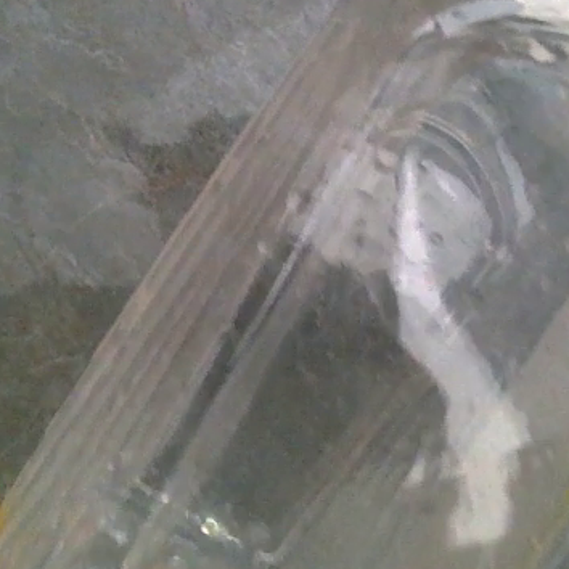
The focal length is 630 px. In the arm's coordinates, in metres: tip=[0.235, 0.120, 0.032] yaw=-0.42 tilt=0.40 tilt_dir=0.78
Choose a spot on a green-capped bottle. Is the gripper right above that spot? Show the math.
Green-capped bottle: pixel (407, 349)
Going straight down, the gripper lands at: (284, 414)
Offset right in the picture ≈ 0.022 m
Offset up in the picture ≈ 0.011 m
Picture right, in the arm's axes = (cos(yaw), sin(yaw)) = (cos(-0.42), sin(-0.42)) = (0.913, -0.408)
Picture up, in the arm's axes = (-sin(yaw), cos(yaw)) = (0.408, 0.913)
Move = offset right × picture right + offset up × picture up = 0.022 × (0.913, -0.408) + 0.011 × (0.408, 0.913) = (0.025, 0.001) m
Goal = tip + move = (0.235, 0.120) + (0.025, 0.001) = (0.260, 0.121) m
Distance to move = √(0.025² + 0.001²) = 0.025 m
Lined up (within 0.02 m)? 0.025 ≥ 0.02, so no
